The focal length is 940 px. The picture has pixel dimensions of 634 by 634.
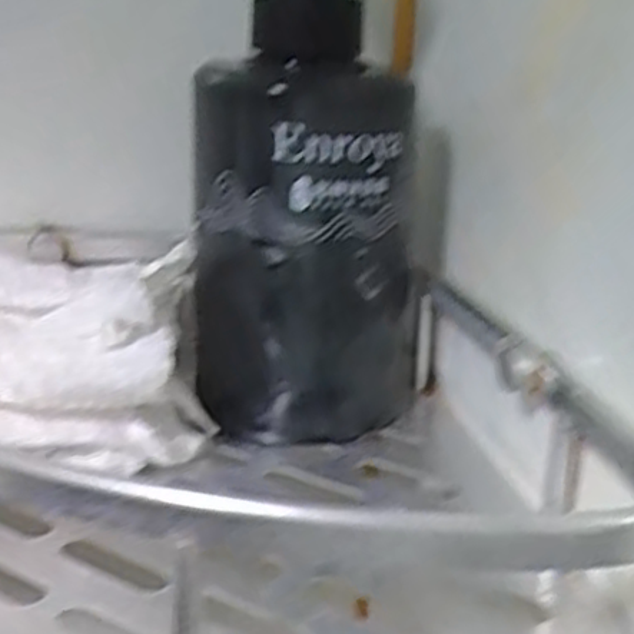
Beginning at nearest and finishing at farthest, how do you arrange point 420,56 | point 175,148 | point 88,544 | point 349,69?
1. point 88,544
2. point 349,69
3. point 420,56
4. point 175,148

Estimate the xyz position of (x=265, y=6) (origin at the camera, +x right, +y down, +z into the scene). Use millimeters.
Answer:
(-15, -93, 279)

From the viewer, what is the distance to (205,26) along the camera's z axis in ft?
1.04

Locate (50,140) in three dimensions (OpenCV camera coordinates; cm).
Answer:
(-9.7, -6.4, 34.1)

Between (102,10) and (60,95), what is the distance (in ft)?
0.19

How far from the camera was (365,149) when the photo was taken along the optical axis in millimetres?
269

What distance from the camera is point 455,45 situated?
0.34 meters

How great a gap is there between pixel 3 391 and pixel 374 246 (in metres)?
0.11

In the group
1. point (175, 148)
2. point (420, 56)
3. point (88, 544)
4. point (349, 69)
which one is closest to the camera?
point (88, 544)

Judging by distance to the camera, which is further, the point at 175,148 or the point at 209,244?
the point at 175,148

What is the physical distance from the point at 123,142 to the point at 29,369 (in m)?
0.14

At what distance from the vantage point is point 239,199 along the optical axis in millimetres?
275

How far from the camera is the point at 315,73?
0.895ft

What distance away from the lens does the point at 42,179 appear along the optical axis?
14.48 inches

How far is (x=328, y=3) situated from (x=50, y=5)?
0.09 m

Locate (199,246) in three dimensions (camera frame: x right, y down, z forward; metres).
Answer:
(-0.036, -0.022, 0.292)

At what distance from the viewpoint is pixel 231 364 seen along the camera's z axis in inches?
12.11

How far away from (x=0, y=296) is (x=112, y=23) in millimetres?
89

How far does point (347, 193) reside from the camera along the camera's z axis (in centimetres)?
27.2

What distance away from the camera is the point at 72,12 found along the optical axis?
0.24 meters

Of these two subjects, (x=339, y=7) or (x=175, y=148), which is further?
(x=175, y=148)

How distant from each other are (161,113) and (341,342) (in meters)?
0.13

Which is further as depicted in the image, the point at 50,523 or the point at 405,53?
the point at 405,53
